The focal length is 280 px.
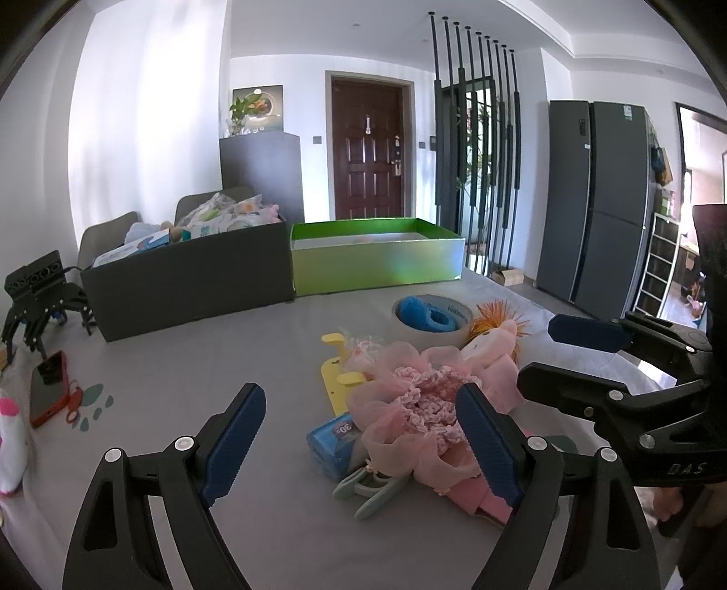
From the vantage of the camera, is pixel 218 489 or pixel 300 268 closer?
pixel 218 489

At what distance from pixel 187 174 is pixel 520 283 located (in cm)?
258.7

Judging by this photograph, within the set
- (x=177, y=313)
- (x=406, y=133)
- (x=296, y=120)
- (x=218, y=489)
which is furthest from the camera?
(x=406, y=133)

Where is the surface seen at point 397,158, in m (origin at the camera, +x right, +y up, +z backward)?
(0.414, 1.734, -2.885)

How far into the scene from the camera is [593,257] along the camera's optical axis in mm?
1512

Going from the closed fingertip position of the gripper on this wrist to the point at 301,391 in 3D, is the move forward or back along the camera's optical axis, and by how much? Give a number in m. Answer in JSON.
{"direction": "forward", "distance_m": 0.092}

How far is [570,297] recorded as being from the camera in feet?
5.87

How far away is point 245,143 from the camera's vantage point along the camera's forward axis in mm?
1021

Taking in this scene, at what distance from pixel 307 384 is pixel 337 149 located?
9.666 feet

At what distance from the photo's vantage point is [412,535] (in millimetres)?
112

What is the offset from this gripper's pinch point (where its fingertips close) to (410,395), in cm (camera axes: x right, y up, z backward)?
(2.7, -1.3, -1.4)

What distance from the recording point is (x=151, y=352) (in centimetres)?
26.2

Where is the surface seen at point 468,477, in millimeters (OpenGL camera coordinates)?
(55, -89, -118)

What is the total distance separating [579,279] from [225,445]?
7.811 ft

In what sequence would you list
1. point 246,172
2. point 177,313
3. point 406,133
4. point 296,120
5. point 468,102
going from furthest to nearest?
point 406,133
point 296,120
point 468,102
point 246,172
point 177,313

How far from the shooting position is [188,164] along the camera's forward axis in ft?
3.11

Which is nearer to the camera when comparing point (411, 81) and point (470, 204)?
point (470, 204)

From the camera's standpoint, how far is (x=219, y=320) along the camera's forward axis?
32.9cm

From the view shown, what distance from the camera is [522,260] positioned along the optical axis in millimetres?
2238

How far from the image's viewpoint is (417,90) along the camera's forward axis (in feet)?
8.00

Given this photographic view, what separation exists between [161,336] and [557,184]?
247.5 cm

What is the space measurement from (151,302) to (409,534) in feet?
1.19

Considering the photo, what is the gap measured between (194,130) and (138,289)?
1092 millimetres

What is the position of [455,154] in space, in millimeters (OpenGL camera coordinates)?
(761, 1234, -1916)

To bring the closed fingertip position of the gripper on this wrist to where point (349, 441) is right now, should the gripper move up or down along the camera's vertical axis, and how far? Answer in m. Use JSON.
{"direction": "down", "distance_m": 0.040}

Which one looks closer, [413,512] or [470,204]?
[413,512]

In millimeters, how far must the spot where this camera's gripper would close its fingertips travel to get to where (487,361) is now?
106
